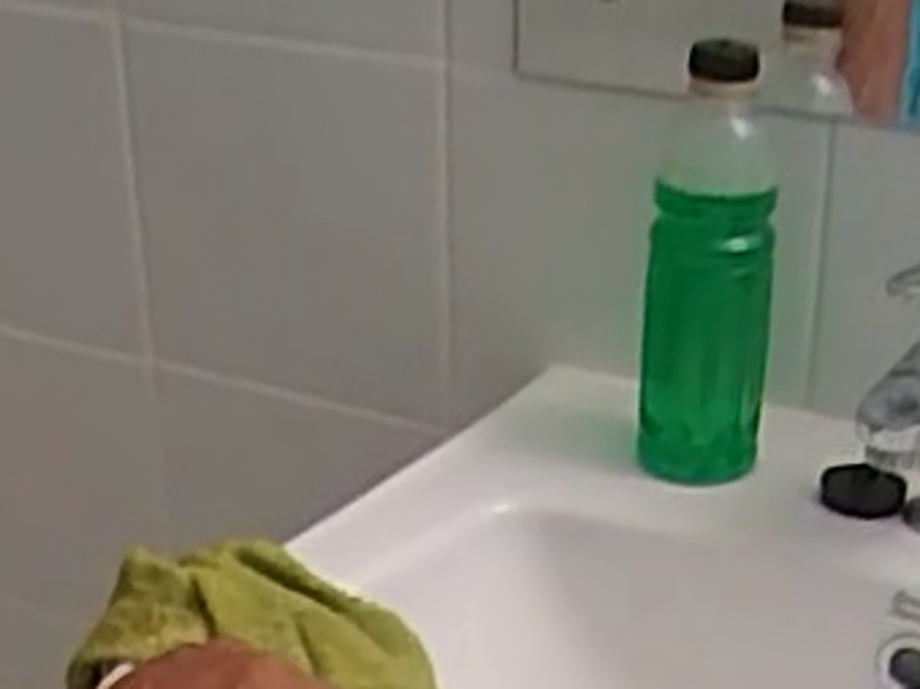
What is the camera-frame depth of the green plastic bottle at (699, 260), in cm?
78.8
